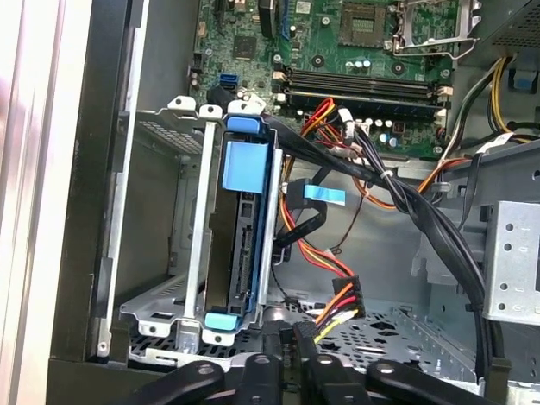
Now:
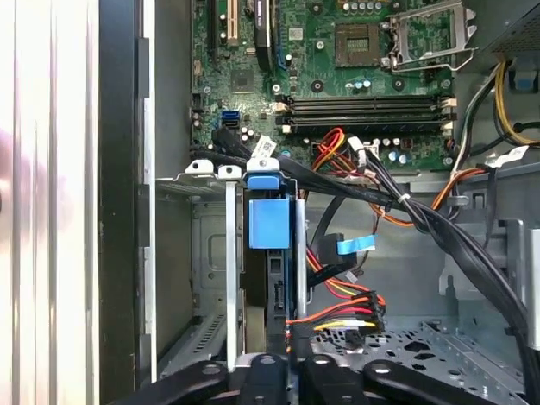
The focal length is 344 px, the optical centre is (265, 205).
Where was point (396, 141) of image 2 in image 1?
[388, 123]
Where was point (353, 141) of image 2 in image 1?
[343, 112]
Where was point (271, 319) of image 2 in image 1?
[236, 264]
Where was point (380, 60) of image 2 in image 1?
[383, 43]
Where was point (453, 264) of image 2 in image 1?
[427, 246]
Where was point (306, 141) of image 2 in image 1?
[300, 112]
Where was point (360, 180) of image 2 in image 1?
[346, 153]
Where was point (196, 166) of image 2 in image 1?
[179, 102]
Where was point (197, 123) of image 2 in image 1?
[194, 83]
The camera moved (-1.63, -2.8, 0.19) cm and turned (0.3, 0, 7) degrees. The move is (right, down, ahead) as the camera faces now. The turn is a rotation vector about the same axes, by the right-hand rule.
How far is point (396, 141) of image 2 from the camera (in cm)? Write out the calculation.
Same point in image 1: (388, 123)
Lens distortion: small
Without the rotation = (388, 123) rotated by (-0.3, 0, -7) degrees = (377, 111)
Disparity in y = 111 − 141 = -30 px
Pixels from centre = 111 − 205 = -94 px
Depth = (focal length × move down − pixels from centre × move ahead) ÷ disparity = (344 × (-2.8) − (-94) × 0.19) ÷ (-30) = (-963.2 − (-17.86)) ÷ (-30) = -945.34 ÷ (-30) = 31.5 cm
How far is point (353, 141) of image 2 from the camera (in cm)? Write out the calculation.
Same point in image 1: (343, 112)
Lens distortion: small
Without the rotation = (343, 112) rotated by (-0.3, 0, -7) degrees = (331, 105)
Disparity in y = 105 − 141 = -36 px
Pixels from centre = 105 − 205 = -100 px
Depth = (focal length × move down − pixels from centre × move ahead) ÷ disparity = (344 × (-2.8) − (-100) × 0.19) ÷ (-36) = (-963.2 − (-19)) ÷ (-36) = -944.2 ÷ (-36) = 26.2 cm
